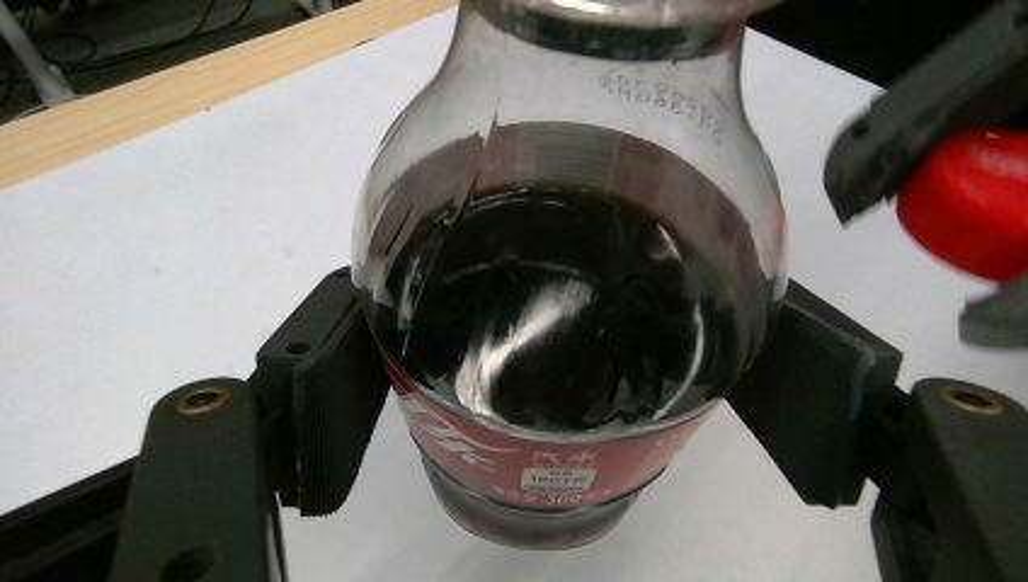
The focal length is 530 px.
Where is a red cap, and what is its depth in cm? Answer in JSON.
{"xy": [961, 209], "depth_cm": 9.1}
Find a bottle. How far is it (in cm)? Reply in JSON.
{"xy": [568, 226], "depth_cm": 6.6}
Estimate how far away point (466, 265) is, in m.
0.069
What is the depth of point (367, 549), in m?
0.196
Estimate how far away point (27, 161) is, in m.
0.325
